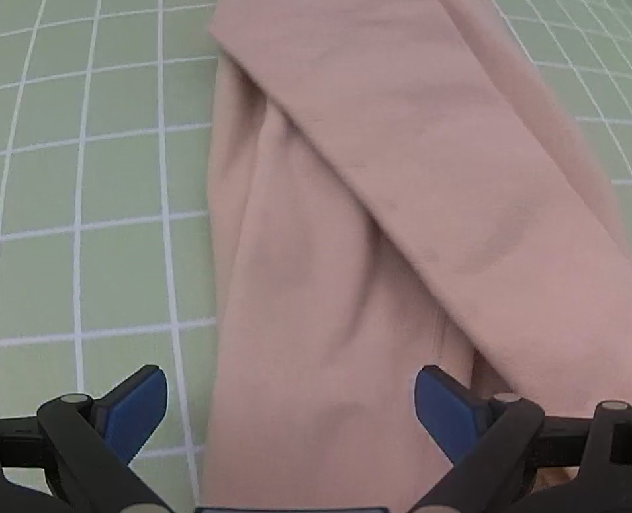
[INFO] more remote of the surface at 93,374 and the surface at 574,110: surface at 574,110
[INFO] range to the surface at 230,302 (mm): 167
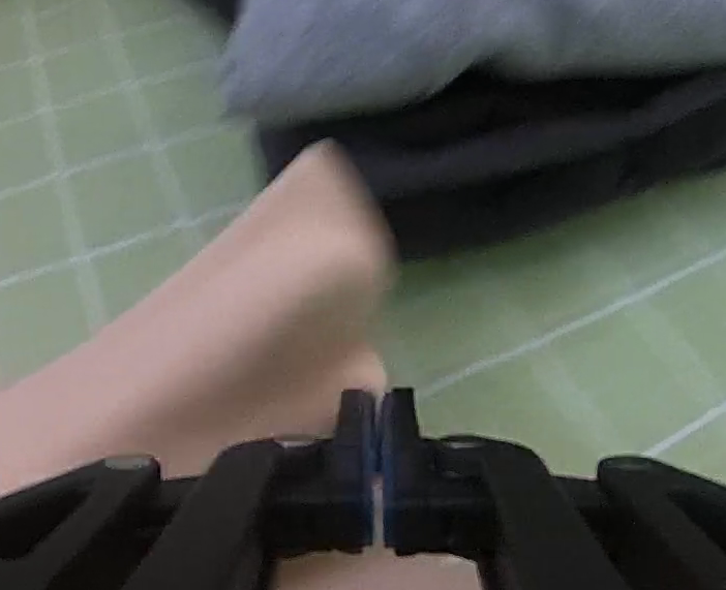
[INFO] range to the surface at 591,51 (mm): 197
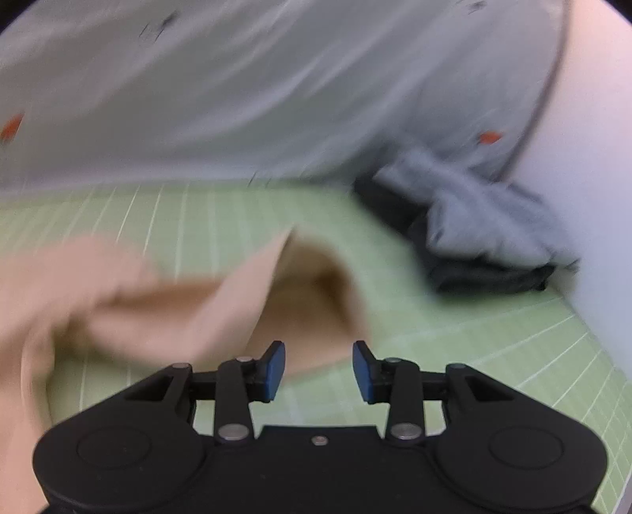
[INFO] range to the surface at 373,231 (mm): 404
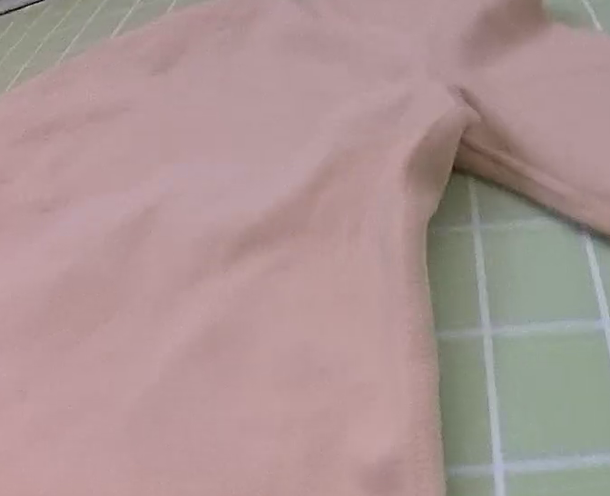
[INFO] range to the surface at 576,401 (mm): 179
